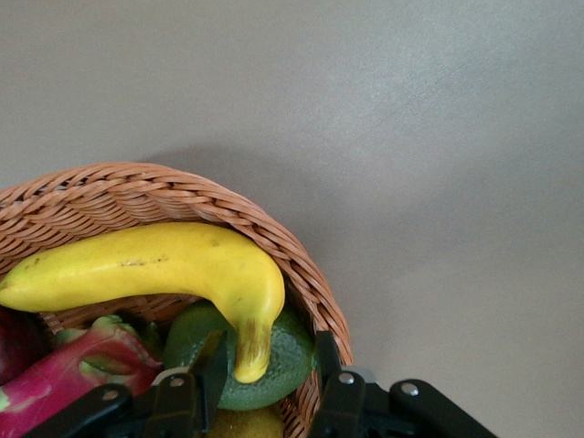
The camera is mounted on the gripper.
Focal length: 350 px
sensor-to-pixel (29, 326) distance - 198 mm
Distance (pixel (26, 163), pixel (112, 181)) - 118 mm
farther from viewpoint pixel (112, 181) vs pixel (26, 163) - Pixel (26, 163)
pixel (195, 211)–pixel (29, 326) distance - 118 mm
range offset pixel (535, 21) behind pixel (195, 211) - 49 mm
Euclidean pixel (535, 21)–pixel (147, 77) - 261 mm
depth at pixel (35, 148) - 237 mm
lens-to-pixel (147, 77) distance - 238 mm
